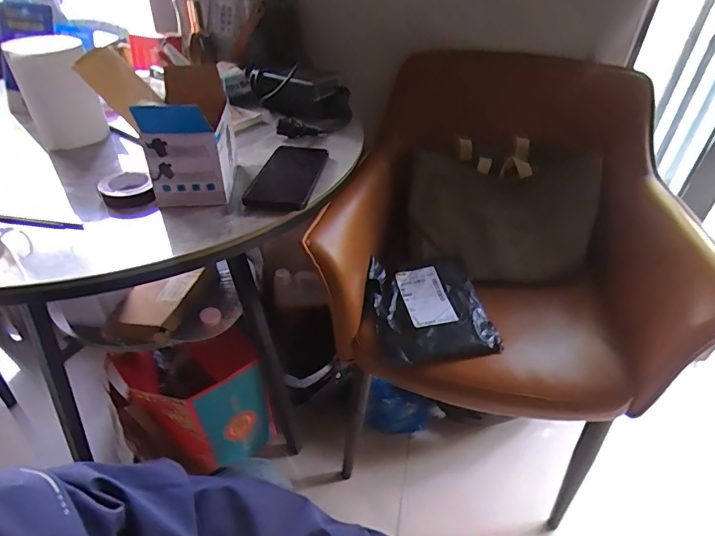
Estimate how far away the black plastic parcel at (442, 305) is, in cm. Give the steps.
Endpoints: (375, 330), (498, 331)
True size: about 20.8 cm
Size in pixels = sqrt((498 - 375)^2 + (331 - 330)^2) = 123 px
Focal length: about 450 px
Depth = focal length * true size / size in pixels = 450 * 20.8 / 123 = 76.1 cm
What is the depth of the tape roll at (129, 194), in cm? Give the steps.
Endpoints: (97, 191), (154, 191)
True size: about 6.9 cm
Size in pixels = 154 - 97 = 57 px
Depth = focal length * true size / size in pixels = 450 * 6.9 / 57 = 54.5 cm
